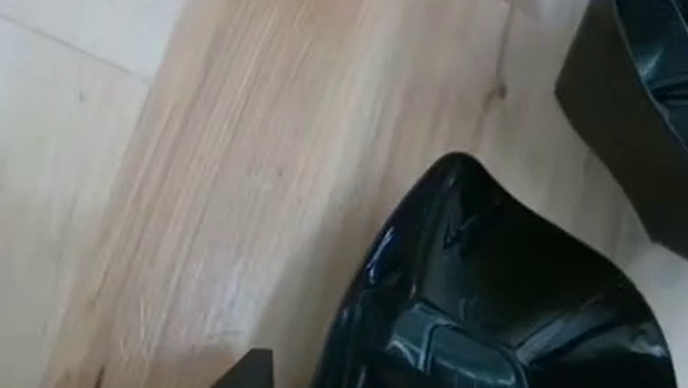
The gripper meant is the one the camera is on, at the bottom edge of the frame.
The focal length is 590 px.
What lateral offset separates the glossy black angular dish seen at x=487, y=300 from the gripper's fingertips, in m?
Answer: About 0.034 metres to the right.
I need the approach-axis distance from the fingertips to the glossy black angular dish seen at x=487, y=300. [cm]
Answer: 1.2 centimetres in the pointing direction.
